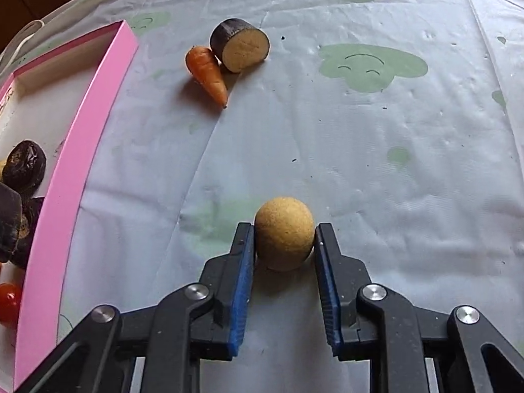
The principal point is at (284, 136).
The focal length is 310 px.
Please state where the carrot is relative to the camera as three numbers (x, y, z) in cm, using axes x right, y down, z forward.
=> [-5.4, -5.9, 19.3]
